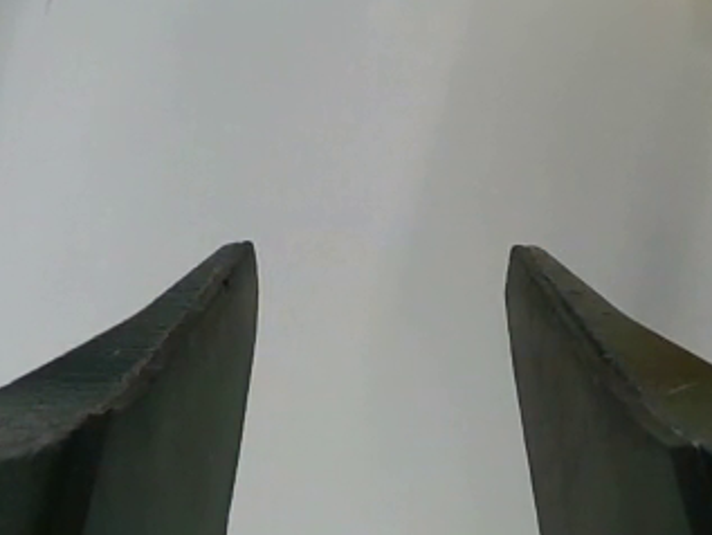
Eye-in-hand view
**How far back from the lens is the surface at (198, 488)?**
110 millimeters

**What is the depth value of the surface at (376, 515)?**
364 millimeters

**Is it the surface at (90, 194) or the surface at (623, 434) that's farther from the camera?**
the surface at (90, 194)

**Find the depth of the surface at (1, 210).**
490 millimeters

**For my depth test, please say which of the surface at (140, 511) and the surface at (122, 1) is the farther object.**
the surface at (122, 1)

